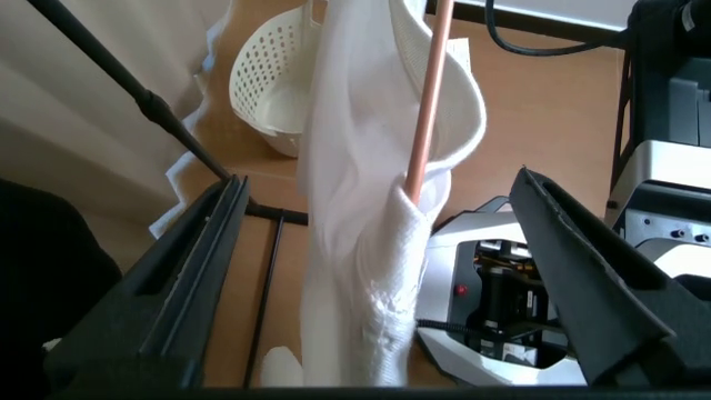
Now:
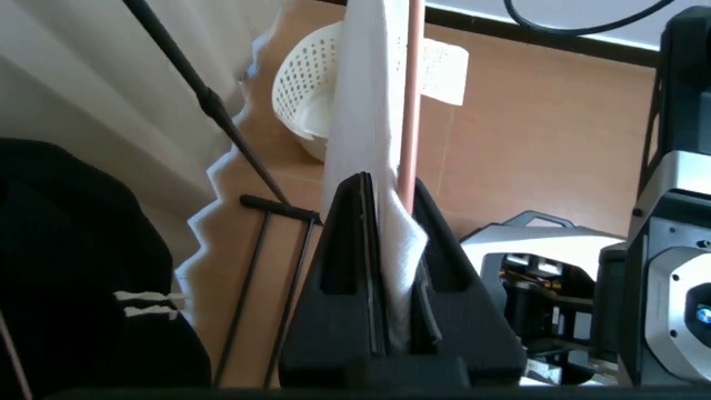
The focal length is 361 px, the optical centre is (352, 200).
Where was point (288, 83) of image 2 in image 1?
[246, 76]
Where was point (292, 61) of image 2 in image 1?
[249, 52]
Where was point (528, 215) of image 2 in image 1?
[498, 200]
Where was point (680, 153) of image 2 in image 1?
[653, 143]
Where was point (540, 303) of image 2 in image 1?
[514, 287]
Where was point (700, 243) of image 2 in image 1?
[674, 234]
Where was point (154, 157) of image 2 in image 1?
[102, 164]
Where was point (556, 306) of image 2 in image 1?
[529, 290]
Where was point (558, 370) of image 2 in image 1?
[533, 351]
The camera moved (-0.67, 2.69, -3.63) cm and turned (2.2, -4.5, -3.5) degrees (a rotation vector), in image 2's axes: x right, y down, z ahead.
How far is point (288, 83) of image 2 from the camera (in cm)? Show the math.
In image 1: (246, 76)
Lens distortion: small
Without the rotation = (246, 76) rotated by (-2.2, 4.5, 3.5) degrees = (284, 88)
Parallax in y = 88 − 83 = 5 px, too small to triangulate
Depth ≈ 119.4 cm
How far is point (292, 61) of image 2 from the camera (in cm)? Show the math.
In image 1: (249, 52)
Lens distortion: small
Without the rotation = (249, 52) rotated by (-2.2, 4.5, 3.5) degrees = (289, 65)
Parallax in y = 65 − 61 = 4 px, too small to triangulate
Depth ≈ 116.0 cm
